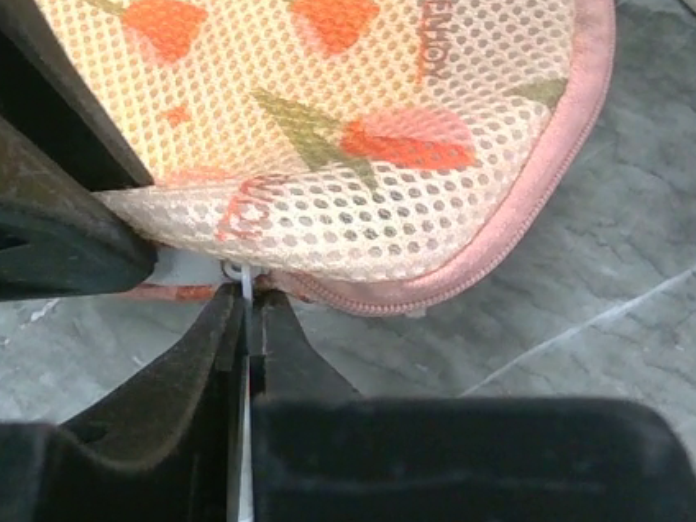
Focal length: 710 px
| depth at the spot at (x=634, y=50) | 223mm |
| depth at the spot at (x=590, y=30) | 153mm |
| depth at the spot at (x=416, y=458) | 33mm |
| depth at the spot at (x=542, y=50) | 151mm |
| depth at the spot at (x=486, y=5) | 158mm |
